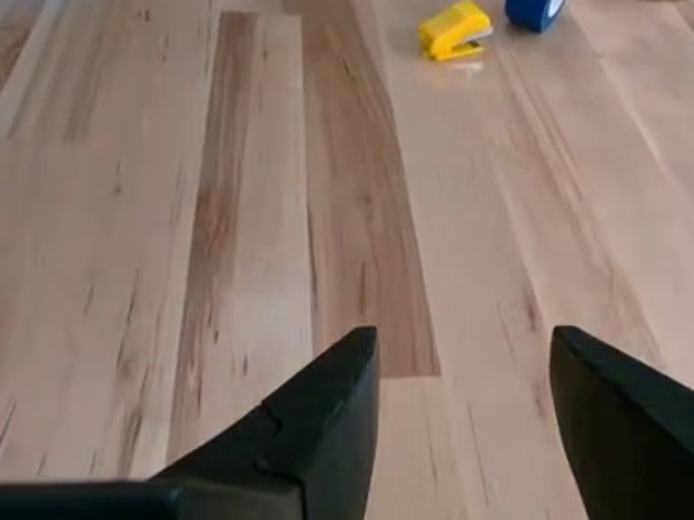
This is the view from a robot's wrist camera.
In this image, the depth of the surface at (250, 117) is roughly 28.6 centimeters.
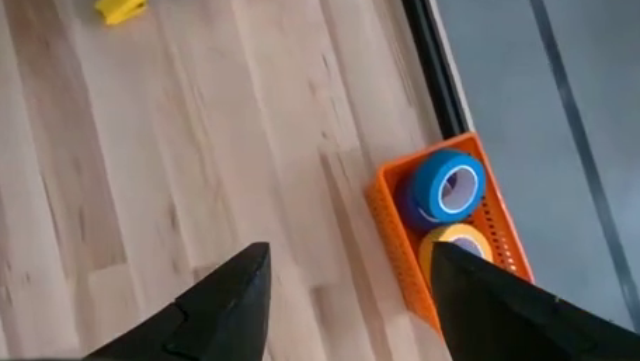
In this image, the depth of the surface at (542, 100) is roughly 171.2 centimeters.
